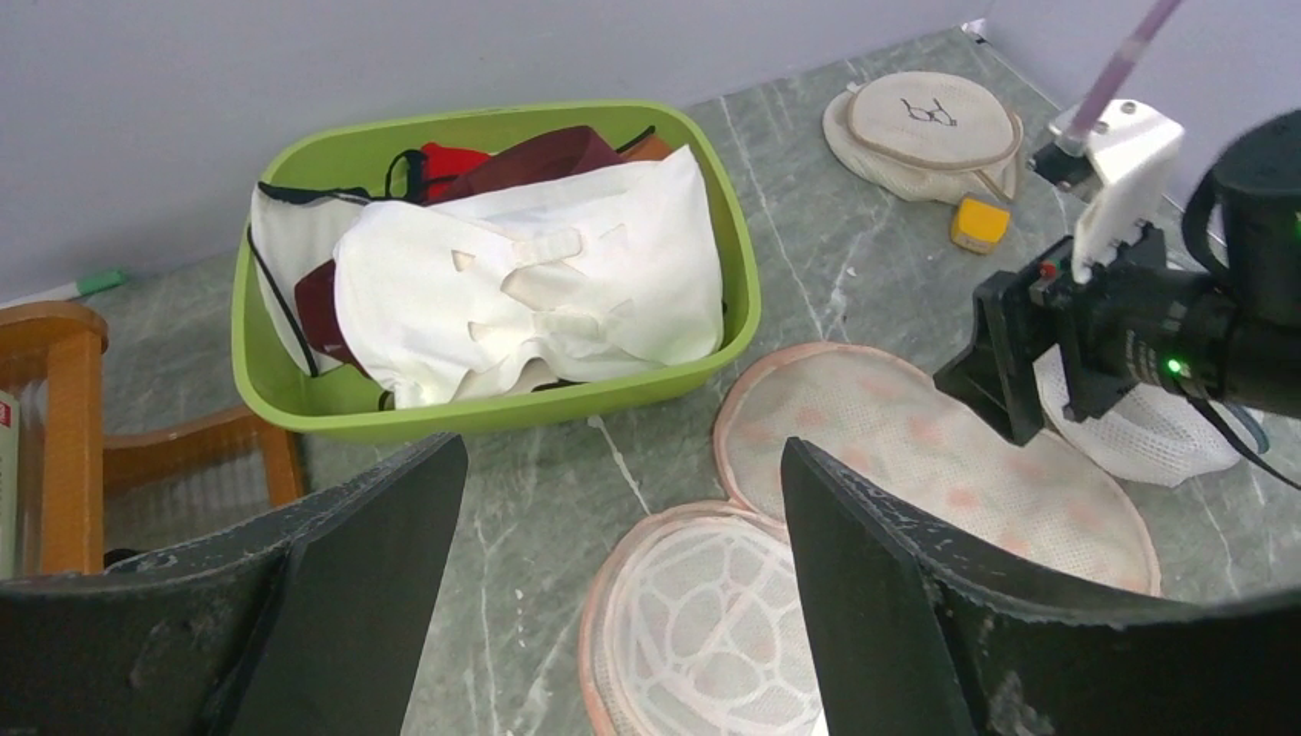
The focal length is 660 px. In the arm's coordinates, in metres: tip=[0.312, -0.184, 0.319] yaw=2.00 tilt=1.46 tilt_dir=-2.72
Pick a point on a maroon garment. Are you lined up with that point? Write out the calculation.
Maroon garment: at (530, 154)
Where the gripper would land, going straight down: (623, 664)
Gap right in the picture ≈ -0.073 m
Gap up in the picture ≈ 0.311 m
Picture right, in the arm's axes = (cos(yaw), sin(yaw)) = (cos(2.00), sin(2.00)) = (-0.416, 0.909)
Picture up, in the arm's axes = (-sin(yaw), cos(yaw)) = (-0.909, -0.416)
Move = gap right × picture right + gap up × picture up = -0.073 × (-0.416, 0.909) + 0.311 × (-0.909, -0.416) = (-0.252, -0.196) m
New position = tip + move = (0.312, -0.184) + (-0.252, -0.196) = (0.060, -0.380) m
Length of the move = √((-0.252)² + (-0.196)²) = 0.319 m
Lined up (within 0.02 m)? 0.319 ≥ 0.02, so no
